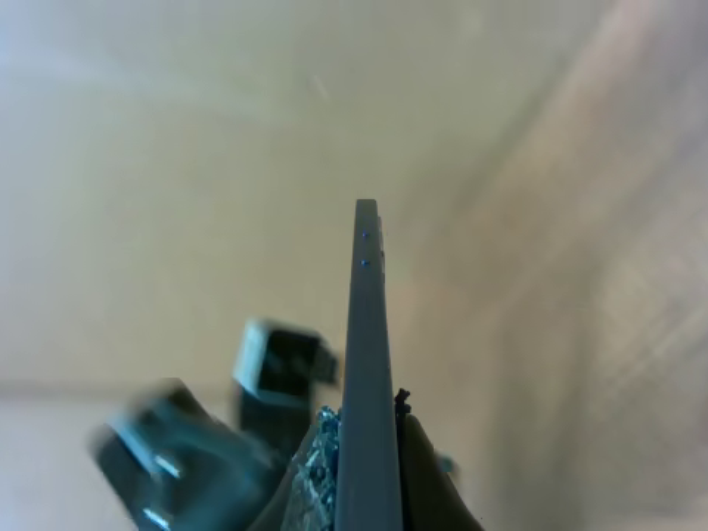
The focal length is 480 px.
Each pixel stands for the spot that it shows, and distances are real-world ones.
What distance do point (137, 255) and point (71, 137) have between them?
0.624 ft

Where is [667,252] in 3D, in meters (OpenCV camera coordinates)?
(0.223, -0.009, 0.325)

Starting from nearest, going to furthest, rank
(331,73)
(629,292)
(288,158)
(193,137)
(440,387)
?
(629,292) < (331,73) < (193,137) < (288,158) < (440,387)

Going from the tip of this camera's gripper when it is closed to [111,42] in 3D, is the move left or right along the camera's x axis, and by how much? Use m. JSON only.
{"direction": "left", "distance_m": 0.207}

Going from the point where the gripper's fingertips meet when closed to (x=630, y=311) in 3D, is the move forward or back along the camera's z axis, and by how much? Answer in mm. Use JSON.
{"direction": "forward", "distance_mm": 256}

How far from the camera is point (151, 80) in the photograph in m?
0.438

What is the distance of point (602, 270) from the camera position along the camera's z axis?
1.235 feet

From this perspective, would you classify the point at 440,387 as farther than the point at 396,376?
No

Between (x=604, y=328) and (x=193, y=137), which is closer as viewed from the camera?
(x=604, y=328)

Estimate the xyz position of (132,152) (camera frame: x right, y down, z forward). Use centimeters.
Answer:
(-22.7, -11.6, 50.2)

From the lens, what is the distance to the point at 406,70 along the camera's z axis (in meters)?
0.453

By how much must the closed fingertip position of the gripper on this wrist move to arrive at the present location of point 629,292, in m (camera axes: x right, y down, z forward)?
(0.205, -0.013, 0.258)

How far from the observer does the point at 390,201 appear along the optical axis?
0.600 meters

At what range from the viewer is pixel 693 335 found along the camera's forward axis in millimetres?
303

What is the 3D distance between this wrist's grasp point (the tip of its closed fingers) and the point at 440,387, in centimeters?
53.1

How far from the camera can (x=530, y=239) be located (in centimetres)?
46.2

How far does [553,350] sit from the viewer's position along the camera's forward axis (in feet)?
1.383

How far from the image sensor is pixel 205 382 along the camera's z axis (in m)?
0.980

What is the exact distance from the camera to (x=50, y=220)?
568 millimetres

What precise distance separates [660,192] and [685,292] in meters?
0.075

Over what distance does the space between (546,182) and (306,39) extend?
256 millimetres

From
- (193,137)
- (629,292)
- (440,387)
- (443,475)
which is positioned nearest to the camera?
(443,475)

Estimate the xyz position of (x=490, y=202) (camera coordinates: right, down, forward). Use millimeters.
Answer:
(153, -70, 527)

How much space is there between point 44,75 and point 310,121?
0.233 metres

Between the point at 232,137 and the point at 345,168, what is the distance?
0.128 m

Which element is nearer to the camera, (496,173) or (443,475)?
(443,475)

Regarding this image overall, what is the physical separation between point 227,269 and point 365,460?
63.4cm
